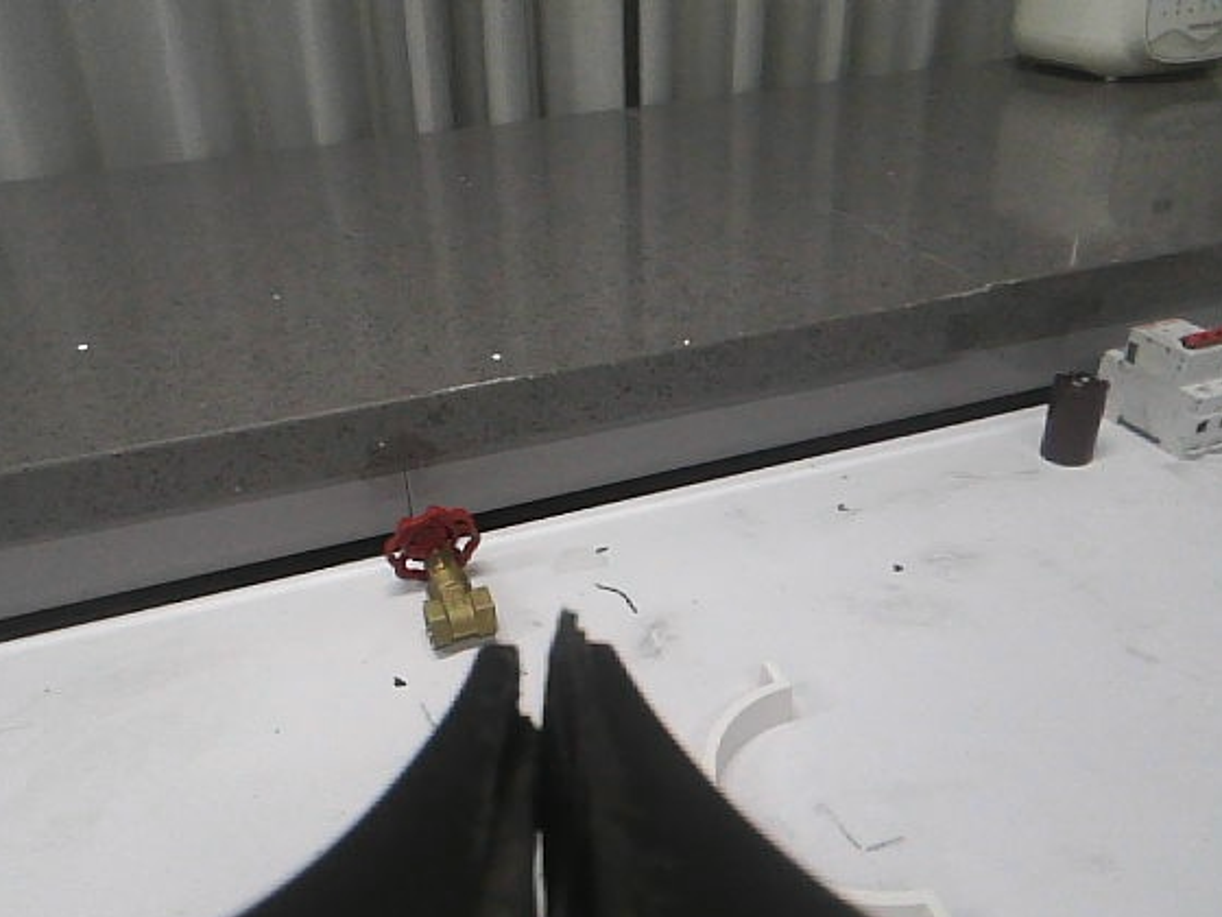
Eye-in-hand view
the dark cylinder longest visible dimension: 6 cm.
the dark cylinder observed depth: 64 cm.
